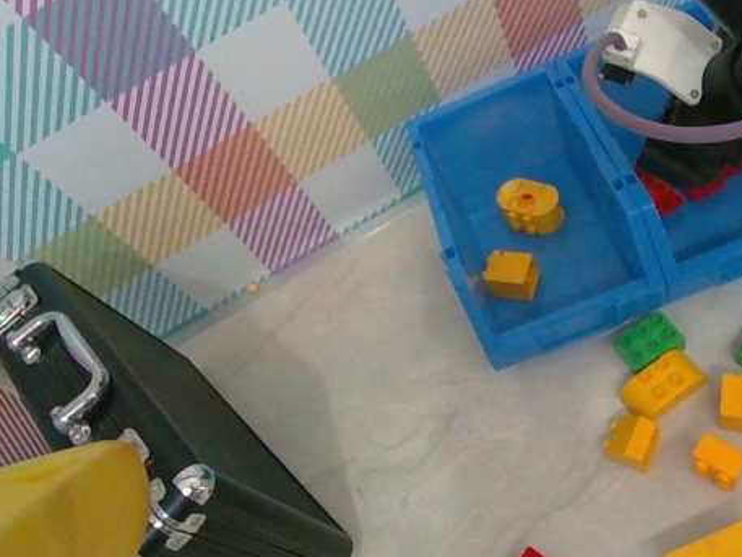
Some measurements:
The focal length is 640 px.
1. To drop the black latched case located at [237, 531] out of the shot soonest, which way should the camera pan, left or right?
right
2. I want a half-size crop that excludes the part of the black latched case located at [237, 531]. Which half do I discard, right or left?
left
